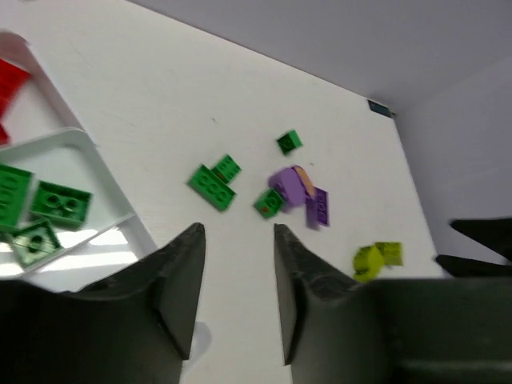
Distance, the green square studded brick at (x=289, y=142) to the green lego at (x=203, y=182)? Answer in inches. Around 7.1in.
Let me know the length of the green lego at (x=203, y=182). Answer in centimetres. close to 6.2cm
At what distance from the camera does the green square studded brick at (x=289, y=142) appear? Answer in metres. Maybe 0.523m.
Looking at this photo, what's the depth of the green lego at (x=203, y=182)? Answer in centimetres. Approximately 41.6cm.
